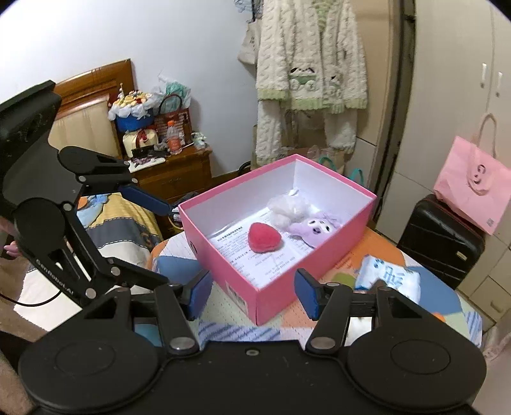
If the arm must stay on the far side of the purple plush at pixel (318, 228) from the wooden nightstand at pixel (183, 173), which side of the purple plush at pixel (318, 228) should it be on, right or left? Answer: Right
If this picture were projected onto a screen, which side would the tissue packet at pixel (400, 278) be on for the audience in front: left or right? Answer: Right
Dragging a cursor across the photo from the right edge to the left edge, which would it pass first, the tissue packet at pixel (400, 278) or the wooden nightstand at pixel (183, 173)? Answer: The tissue packet
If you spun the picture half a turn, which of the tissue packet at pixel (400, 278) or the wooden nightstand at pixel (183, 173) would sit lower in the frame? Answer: The wooden nightstand
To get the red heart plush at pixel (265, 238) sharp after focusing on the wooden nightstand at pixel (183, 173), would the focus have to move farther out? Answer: No
